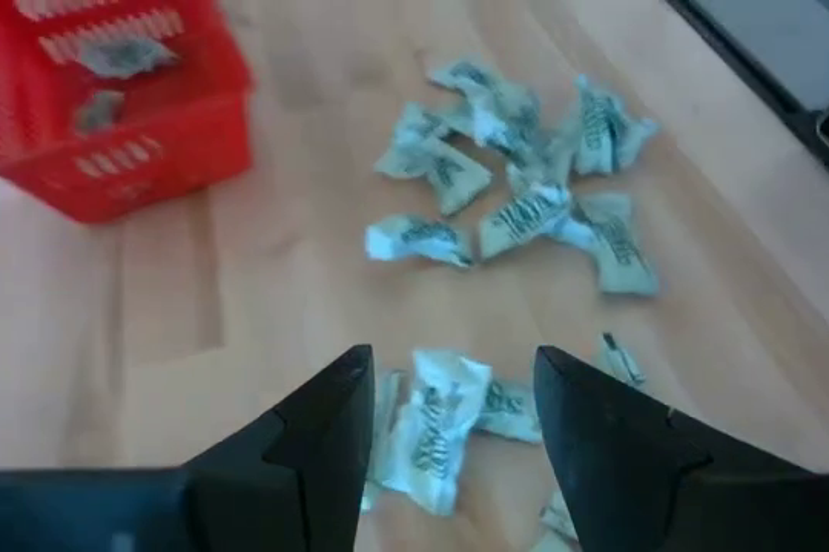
fingertip plane to the green-and-white packet at <439, 414> ... 5 centimetres
fingertip-to-red basket at <172, 147> lateral offset ... 12 centimetres to the left
jaw alignment to the green-and-white packet at <439, 414> ... 0 centimetres to the left, then 5 centimetres down
the red basket at <172, 147> forward distance from tips along the tool axis ... 13 centimetres
